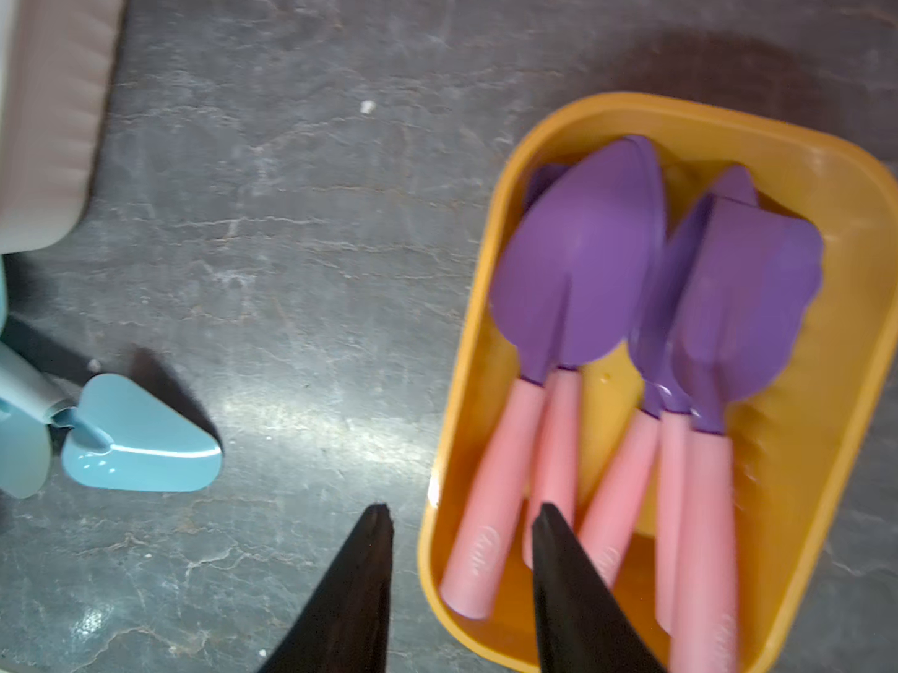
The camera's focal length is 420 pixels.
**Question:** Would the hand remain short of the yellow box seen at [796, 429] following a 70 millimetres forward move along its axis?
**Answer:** yes

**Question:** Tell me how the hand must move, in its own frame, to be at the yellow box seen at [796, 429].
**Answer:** Move 157 millimetres to the right, 52 millimetres down and 86 millimetres forward.

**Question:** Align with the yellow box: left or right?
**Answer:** Easy: right.

